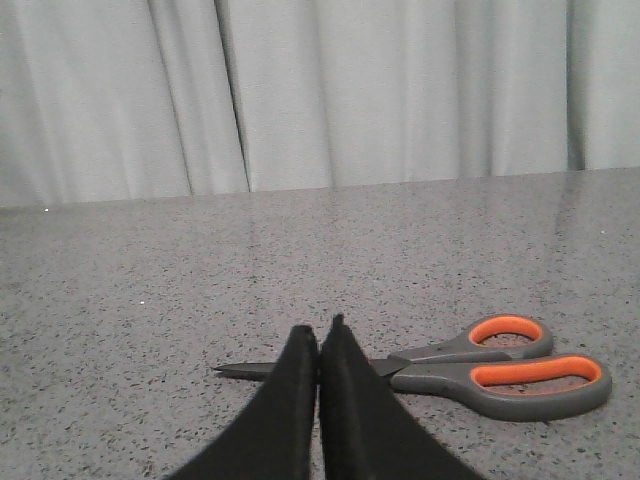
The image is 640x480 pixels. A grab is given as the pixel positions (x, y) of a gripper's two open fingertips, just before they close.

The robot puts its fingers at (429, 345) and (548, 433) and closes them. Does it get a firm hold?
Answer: Yes

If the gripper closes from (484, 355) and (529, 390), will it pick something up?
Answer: No

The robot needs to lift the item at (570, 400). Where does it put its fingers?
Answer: [[440, 335], [575, 435]]

